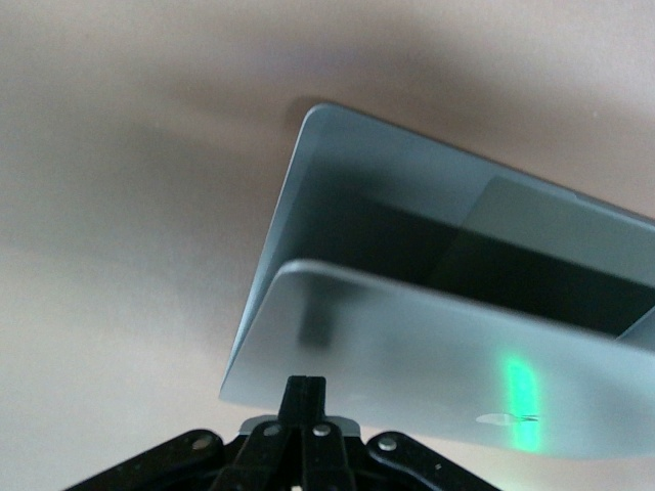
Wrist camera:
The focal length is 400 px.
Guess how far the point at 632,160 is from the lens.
Around 17.9 centimeters.
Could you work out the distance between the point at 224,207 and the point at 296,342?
Around 8.3 centimeters.
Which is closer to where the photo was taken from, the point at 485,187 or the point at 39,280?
The point at 485,187.
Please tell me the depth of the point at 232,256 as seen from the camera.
Around 20.7 centimeters.
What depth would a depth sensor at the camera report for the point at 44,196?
Around 18.3 centimeters.
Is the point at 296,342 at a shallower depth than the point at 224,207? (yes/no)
No.
